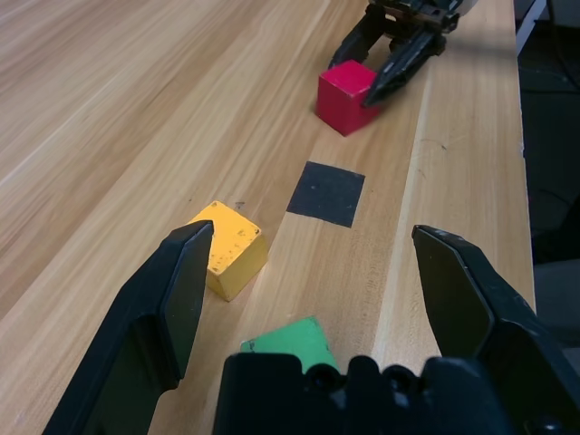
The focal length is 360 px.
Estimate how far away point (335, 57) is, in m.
0.324
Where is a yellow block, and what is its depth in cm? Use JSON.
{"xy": [238, 253], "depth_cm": 19.9}
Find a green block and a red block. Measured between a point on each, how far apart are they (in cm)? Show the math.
Green block: at (301, 339), depth ≈ 16.8 cm
Red block: at (343, 85), depth ≈ 29.4 cm
Gap in the image plane ≈ 17.2 cm
Depth gap = 29.4 − 16.8 = 12.6 cm
Distance = √(gap in the image plane² + depth gap²) = √(17.2² + 12.6²) = 21.3 cm
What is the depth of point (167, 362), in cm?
8.2
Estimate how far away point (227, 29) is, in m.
0.429
